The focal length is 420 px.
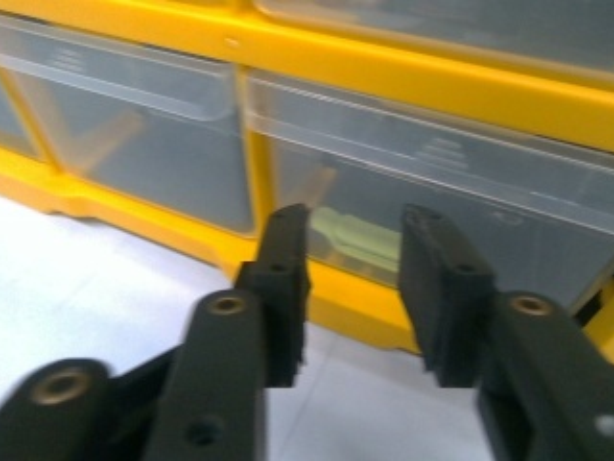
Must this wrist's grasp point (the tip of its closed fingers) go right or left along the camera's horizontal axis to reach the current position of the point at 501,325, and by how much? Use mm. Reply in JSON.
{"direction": "right", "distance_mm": 20}

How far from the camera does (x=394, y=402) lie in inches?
6.22

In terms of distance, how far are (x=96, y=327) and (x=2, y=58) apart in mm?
109

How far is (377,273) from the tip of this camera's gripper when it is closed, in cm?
5.0

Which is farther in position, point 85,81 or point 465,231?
point 85,81

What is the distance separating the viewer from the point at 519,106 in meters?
0.090

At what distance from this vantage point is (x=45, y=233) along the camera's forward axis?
0.221 metres

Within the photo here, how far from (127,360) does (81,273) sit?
56mm

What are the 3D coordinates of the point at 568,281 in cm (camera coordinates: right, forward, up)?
(7.7, 11.9, -1.5)

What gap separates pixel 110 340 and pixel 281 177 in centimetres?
10.4

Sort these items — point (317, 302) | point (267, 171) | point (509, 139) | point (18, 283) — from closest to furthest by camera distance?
point (509, 139), point (267, 171), point (317, 302), point (18, 283)

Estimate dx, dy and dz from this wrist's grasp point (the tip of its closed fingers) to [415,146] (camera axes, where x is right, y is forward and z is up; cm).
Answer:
(1.5, -0.5, 2.8)

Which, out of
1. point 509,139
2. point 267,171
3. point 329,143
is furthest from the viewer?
point 267,171

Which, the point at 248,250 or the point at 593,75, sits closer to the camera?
the point at 593,75

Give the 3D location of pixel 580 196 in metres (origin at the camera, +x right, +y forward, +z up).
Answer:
(0.064, 0.094, 0.008)

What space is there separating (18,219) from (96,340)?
98 millimetres

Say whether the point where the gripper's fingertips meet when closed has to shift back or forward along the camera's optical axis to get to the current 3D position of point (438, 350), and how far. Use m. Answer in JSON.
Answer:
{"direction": "back", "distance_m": 0.030}

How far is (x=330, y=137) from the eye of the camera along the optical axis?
0.381ft

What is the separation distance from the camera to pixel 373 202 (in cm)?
13.3

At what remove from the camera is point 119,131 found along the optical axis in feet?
0.548

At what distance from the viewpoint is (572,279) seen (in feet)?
0.386

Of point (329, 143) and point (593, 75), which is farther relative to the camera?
point (329, 143)

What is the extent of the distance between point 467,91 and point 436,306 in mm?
49

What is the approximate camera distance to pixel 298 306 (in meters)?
0.082

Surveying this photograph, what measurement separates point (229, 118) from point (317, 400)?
0.354ft

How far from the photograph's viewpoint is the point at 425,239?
0.088 metres

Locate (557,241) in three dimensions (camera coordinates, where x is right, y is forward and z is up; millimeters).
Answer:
(68, 111, -3)
